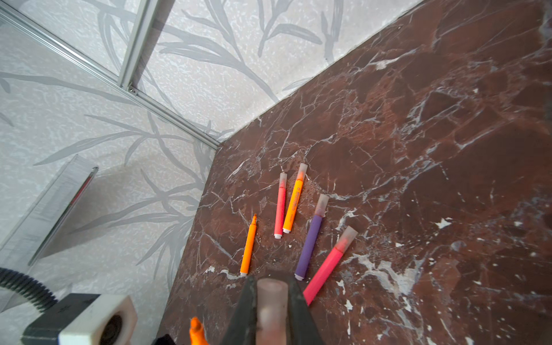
Which object, the surface at (488, 24) or the surface at (87, 48), has more distance to the camera? The surface at (87, 48)
In this picture, how far from the camera is the surface at (385, 240)? 246 mm
In this image, which is closer: the surface at (382, 28) or the surface at (136, 174)? The surface at (382, 28)
Checking: how far is the surface at (264, 326) from my camera right now? 64 mm
Quick one: depth of the surface at (400, 89)? 321 mm
